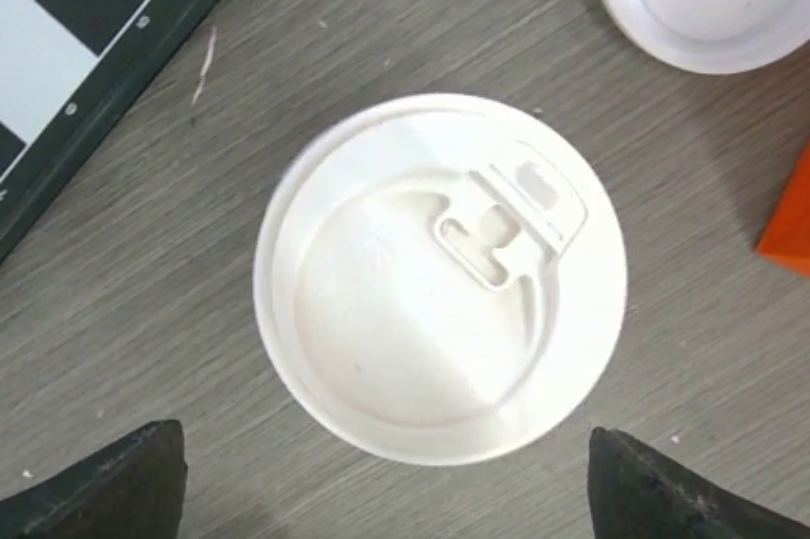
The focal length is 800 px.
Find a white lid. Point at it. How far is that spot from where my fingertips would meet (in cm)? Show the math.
Where the fingertips would meet: pixel (384, 440), depth ≈ 14.9 cm
White lid: pixel (439, 276), depth ≈ 18.6 cm
Ahead = object depth − fingertip depth = 18.6 − 14.9 = 3.7 cm
Right of the fingertips ≈ 1.2 cm
Down from the fingertips ≈ -3.4 cm
Distance = √(ahead² + right² + down²) = √(3.7² + 1.2² + (-3.4)²) = 5.2 cm
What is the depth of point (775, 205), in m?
0.283
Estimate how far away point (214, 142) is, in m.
0.271
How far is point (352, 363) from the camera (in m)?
0.188
